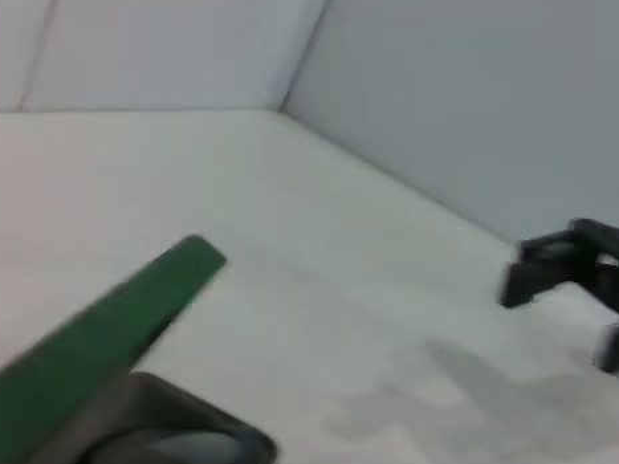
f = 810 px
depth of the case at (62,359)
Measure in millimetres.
194 mm

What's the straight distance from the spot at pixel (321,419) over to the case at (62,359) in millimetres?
194 mm

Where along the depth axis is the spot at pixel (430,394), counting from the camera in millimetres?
437 mm

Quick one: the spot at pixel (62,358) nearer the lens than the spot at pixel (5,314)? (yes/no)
Yes

